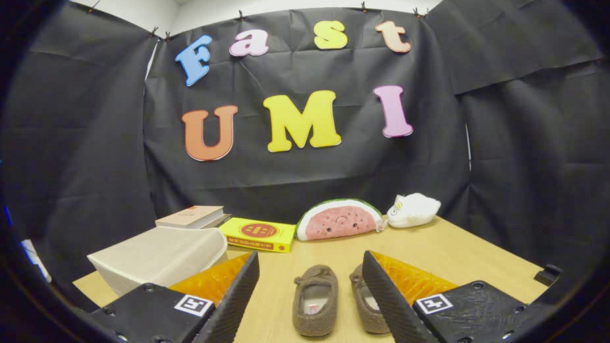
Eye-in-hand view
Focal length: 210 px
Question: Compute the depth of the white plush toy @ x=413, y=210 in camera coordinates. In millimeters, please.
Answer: around 659 mm

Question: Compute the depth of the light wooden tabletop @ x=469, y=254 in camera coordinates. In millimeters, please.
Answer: around 396 mm

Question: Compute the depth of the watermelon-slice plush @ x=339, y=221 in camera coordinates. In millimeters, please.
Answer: around 688 mm

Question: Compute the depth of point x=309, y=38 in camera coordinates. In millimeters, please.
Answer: around 990 mm

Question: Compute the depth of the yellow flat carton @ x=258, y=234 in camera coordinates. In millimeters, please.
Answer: around 655 mm

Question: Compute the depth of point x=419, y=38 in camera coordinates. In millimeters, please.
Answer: around 919 mm

